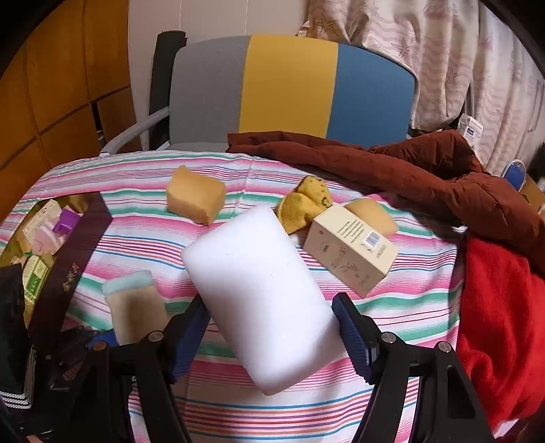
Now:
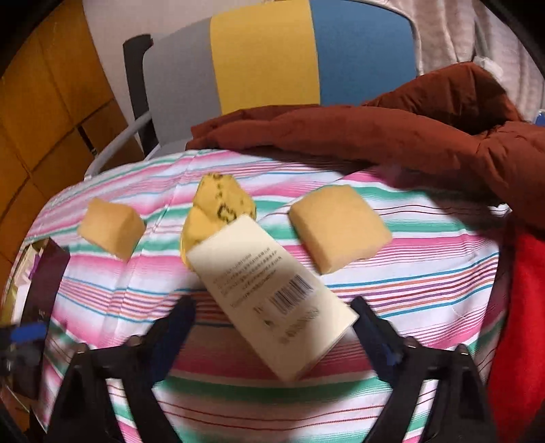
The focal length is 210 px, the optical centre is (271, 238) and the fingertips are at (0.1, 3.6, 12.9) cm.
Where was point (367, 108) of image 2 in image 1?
[385, 156]
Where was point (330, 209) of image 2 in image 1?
[368, 210]
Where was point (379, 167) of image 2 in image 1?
[385, 193]
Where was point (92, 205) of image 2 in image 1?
[179, 172]
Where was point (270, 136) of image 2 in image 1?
[322, 160]
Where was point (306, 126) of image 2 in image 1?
[349, 160]
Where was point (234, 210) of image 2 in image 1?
[328, 200]
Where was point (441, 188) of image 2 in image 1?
[419, 211]
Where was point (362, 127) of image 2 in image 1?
[383, 168]
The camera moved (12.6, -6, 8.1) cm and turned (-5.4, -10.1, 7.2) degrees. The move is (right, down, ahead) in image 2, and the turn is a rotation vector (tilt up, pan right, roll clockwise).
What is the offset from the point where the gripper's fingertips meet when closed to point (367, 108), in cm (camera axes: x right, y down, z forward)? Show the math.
Same point in image 1: (385, 156)
Lens distortion: too large to triangulate
Estimated depth ≈ 16.7 cm
Right of the camera ≈ 9.8 cm
Down from the camera ≈ -13.3 cm
Offset = (right, down, depth) - fingertips = (9.8, -13.3, 16.7) - (0.1, 3.6, 12.9) = (9.7, -16.9, 3.8) cm
Between the fingers? no
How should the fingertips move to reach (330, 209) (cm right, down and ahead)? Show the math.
Same point in image 1: (368, 210)
Lens distortion: too large to triangulate
Estimated depth ≈ 15.1 cm
Right of the camera ≈ 4.4 cm
Down from the camera ≈ -2.2 cm
Offset = (right, down, depth) - fingertips = (4.4, -2.2, 15.1) - (0.1, 3.6, 12.9) = (4.3, -5.8, 2.2) cm
Between the fingers? no
